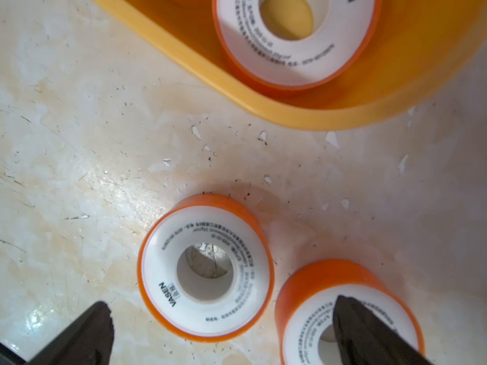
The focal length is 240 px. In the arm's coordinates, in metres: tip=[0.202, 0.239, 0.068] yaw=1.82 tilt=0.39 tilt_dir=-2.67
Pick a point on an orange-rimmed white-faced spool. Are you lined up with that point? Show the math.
Orange-rimmed white-faced spool: pixel (204, 310)
Going straight down, the gripper lands at: (232, 272)
Gap right in the picture ≈ -0.016 m
Gap up in the picture ≈ -0.021 m
Picture right, in the arm's axes = (cos(yaw), sin(yaw)) = (cos(1.82), sin(1.82)) = (-0.247, 0.969)
Picture up, in the arm's axes = (-sin(yaw), cos(yaw)) = (-0.969, -0.247)
Move = gap right × picture right + gap up × picture up = -0.016 × (-0.247, 0.969) + (-0.021) × (-0.969, -0.247) = (0.024, -0.010) m
New position = tip + move = (0.202, 0.239) + (0.024, -0.010) = (0.226, 0.229) m
Length of the move = √(0.024² + (-0.010)²) = 0.026 m
Lined up (within 0.02 m)? 0.026 ≥ 0.02, so no
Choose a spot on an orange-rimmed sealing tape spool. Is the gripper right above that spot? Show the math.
Orange-rimmed sealing tape spool: pixel (281, 66)
Going straight down, the gripper lands at: (232, 272)
Gap right in the picture ≈ 0.022 m
Gap up in the picture ≈ 0.097 m
Picture right, in the arm's axes = (cos(yaw), sin(yaw)) = (cos(1.82), sin(1.82)) = (-0.247, 0.969)
Picture up, in the arm's axes = (-sin(yaw), cos(yaw)) = (-0.969, -0.247)
Move = gap right × picture right + gap up × picture up = 0.022 × (-0.247, 0.969) + 0.097 × (-0.969, -0.247) = (-0.099, -0.003) m
New position = tip + move = (0.202, 0.239) + (-0.099, -0.003) = (0.103, 0.236) m
Length of the move = √((-0.099)² + (-0.003)²) = 0.099 m
Lined up (within 0.02 m)? 0.099 ≥ 0.02, so no
